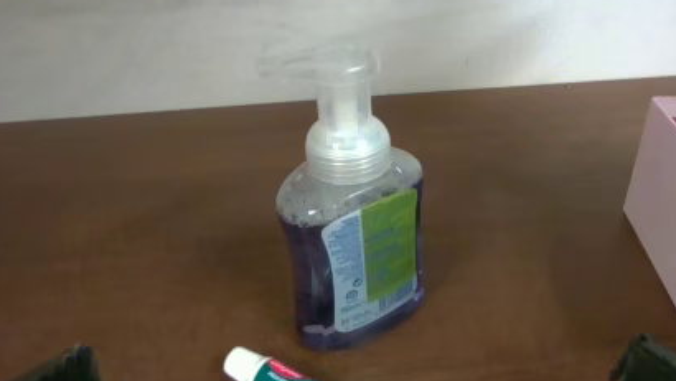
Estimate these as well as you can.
the point at (653, 363) vs the point at (241, 58), which is further away
Answer in a sentence.

Of the point at (653, 363) and the point at (241, 58), the one farther from the camera is the point at (241, 58).

What is the direct line distance between the point at (241, 58) and the point at (112, 373)? Round it. Answer in a sentence.

A straight line from the point at (241, 58) to the point at (112, 373) would be 38 cm long.

What's the difference between how far the point at (413, 33) is and how far the point at (112, 373) is from the camera? Round it. Answer in a sentence.

Compared with the point at (112, 373), the point at (413, 33) is farther from the lens by 27 cm.

How far would I have to move to get from the point at (71, 200) to the point at (192, 264) in a straight line? Round it. Answer in a sentence.

The vector from the point at (71, 200) to the point at (192, 264) has a length of 16 cm.

